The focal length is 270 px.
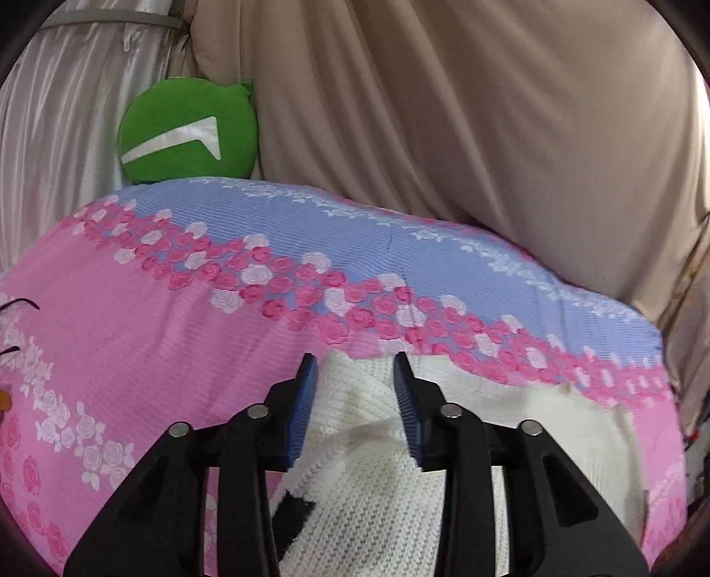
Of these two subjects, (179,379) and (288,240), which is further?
(288,240)

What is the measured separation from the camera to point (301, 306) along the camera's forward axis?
11.19 inches

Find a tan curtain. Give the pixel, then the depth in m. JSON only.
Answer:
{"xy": [466, 111], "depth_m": 0.363}

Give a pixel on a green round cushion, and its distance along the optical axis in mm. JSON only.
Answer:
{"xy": [189, 131], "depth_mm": 420}

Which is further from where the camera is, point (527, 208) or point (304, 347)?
point (527, 208)

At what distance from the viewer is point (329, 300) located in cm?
30.0

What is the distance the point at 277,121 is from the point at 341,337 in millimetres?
468

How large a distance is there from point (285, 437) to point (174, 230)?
38.8 cm

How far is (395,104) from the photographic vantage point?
413mm

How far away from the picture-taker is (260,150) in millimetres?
534

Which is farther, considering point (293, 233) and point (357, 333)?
point (293, 233)

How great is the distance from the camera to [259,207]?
398mm

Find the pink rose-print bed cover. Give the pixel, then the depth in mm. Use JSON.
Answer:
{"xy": [147, 346], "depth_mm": 199}

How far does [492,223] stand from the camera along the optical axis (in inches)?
20.05

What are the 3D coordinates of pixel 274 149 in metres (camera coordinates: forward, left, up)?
(0.520, 0.172, 0.303)

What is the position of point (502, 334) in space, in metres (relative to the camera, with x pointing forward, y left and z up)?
(0.326, -0.200, -0.062)

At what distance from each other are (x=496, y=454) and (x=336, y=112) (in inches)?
21.75

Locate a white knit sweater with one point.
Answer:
[368,502]

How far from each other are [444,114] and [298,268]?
354 mm

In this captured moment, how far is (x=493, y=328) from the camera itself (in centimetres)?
33.2

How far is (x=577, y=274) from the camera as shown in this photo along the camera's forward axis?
1.589 feet
